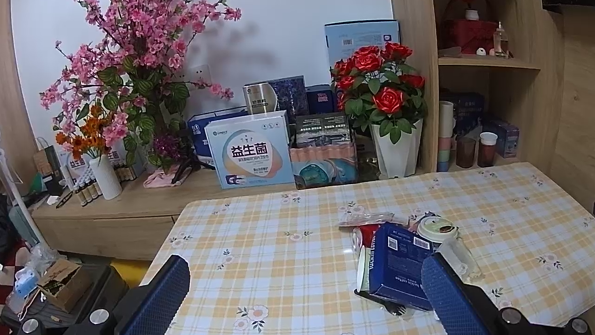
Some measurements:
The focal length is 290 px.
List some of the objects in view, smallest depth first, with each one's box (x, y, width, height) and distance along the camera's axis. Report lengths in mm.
dark blue box: [369, 223, 66, 88], 465 mm
round plastic container: [417, 216, 41, 28], 533 mm
red rose bouquet: [331, 42, 96, 102], 710 mm
white flower vase: [370, 119, 53, 59], 857 mm
light blue box: [205, 111, 89, 78], 933 mm
cardboard box: [325, 20, 75, 48], 943 mm
white flower vase: [89, 155, 33, 45], 1018 mm
dark blue box: [307, 84, 29, 30], 1023 mm
white and blue box: [188, 106, 60, 60], 1092 mm

